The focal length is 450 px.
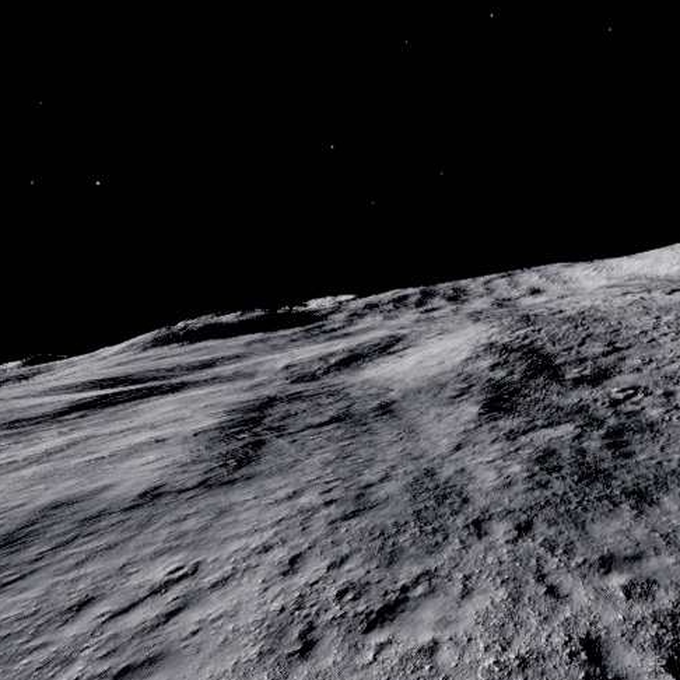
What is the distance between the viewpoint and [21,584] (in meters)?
10.7

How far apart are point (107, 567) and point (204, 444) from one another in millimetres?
10103

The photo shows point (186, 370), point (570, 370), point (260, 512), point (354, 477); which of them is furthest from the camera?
point (186, 370)

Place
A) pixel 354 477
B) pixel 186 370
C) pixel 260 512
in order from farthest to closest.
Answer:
pixel 186 370, pixel 354 477, pixel 260 512

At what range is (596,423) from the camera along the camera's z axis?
1670 centimetres

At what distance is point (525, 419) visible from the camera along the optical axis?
18.5 meters

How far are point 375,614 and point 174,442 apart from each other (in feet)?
55.0

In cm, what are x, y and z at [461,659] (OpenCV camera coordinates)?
(172, 451, 611)

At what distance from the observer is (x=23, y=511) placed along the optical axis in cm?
1582

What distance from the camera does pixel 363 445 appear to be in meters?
17.7

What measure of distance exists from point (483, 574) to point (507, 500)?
3341 millimetres

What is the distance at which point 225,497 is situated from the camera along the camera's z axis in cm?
1416

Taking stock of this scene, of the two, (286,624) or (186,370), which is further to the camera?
(186,370)

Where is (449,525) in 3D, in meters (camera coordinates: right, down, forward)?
(2.57, 4.31, 10.09)

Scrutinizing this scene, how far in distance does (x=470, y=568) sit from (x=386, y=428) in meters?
11.6

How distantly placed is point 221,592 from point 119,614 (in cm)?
186

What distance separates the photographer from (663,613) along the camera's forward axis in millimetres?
6258

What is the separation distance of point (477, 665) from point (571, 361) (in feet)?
80.4

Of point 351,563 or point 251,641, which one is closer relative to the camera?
point 251,641

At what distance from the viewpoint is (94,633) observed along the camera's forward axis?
27.3 feet

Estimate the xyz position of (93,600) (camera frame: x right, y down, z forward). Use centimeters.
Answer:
(-490, 528, 942)

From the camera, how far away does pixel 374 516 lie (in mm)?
11075

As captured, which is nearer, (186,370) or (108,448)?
(108,448)
